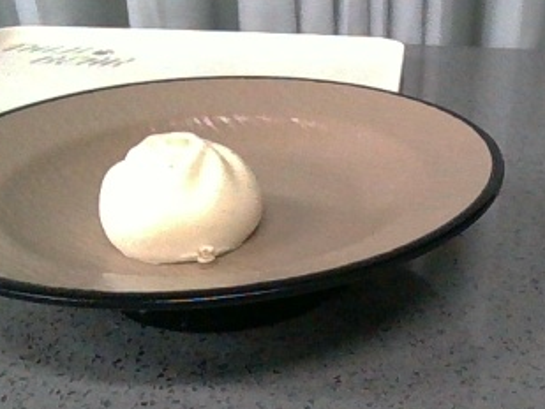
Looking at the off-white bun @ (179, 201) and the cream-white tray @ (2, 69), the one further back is the cream-white tray.
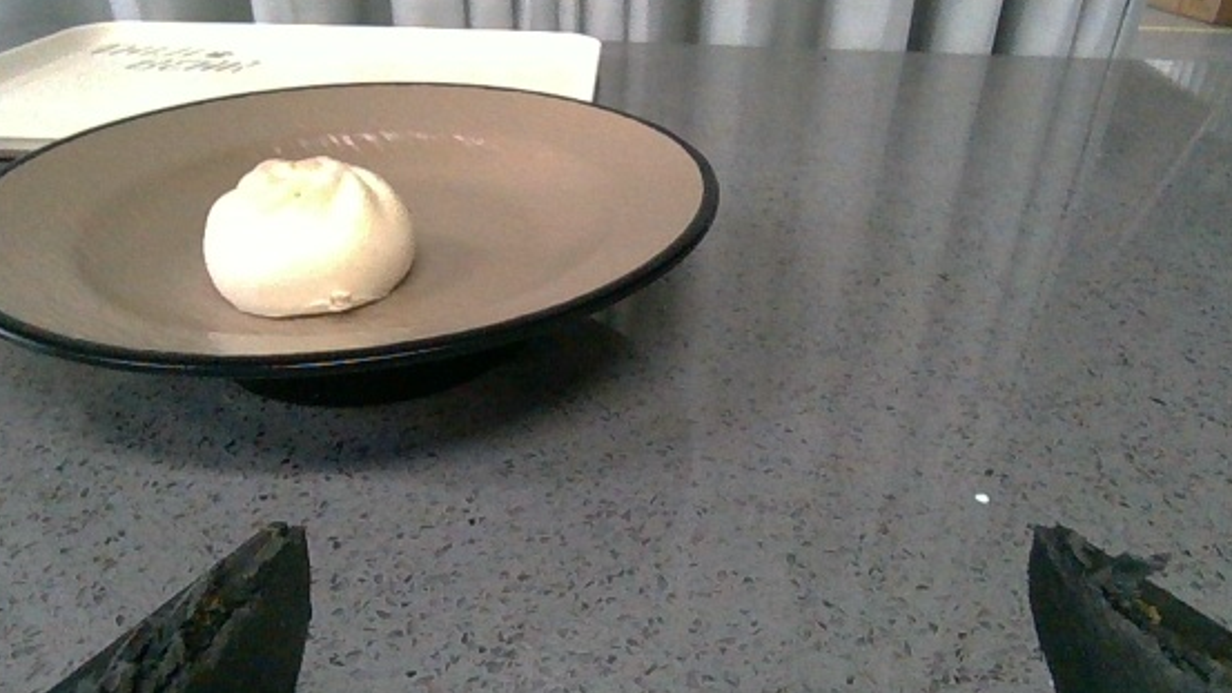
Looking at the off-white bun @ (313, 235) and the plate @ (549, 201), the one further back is the plate.
